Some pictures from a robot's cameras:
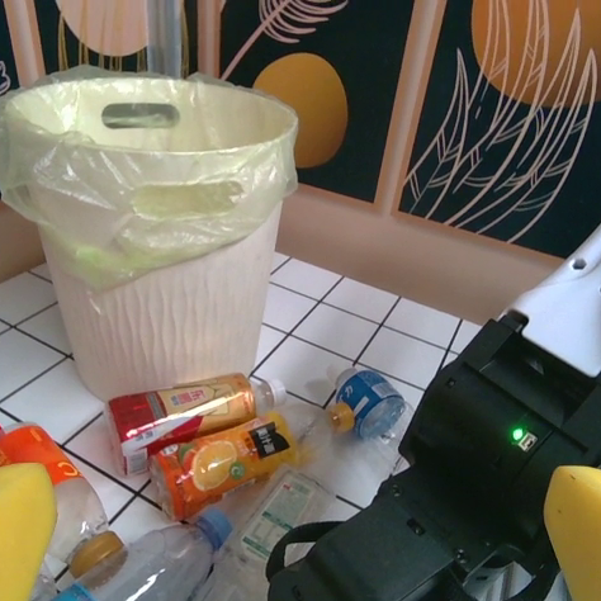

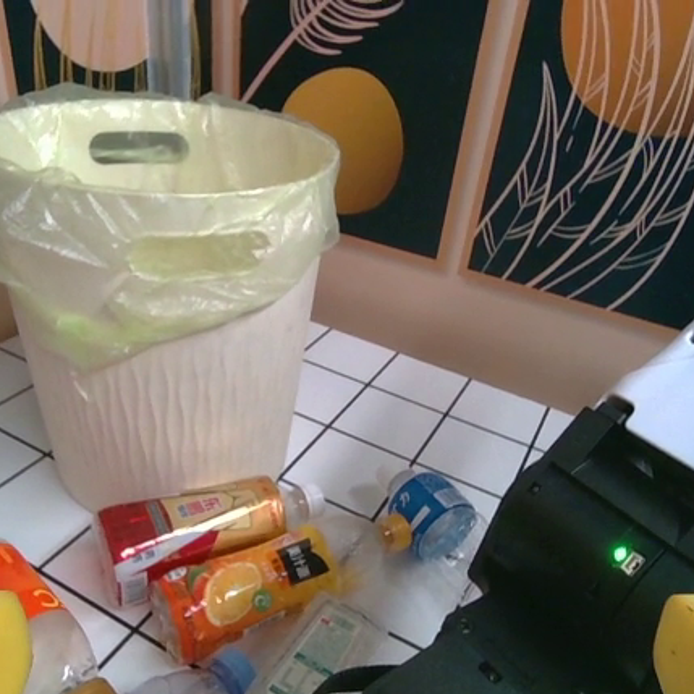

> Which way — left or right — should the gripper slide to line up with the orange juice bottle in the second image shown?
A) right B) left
B) left
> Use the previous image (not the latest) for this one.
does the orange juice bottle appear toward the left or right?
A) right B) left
B) left
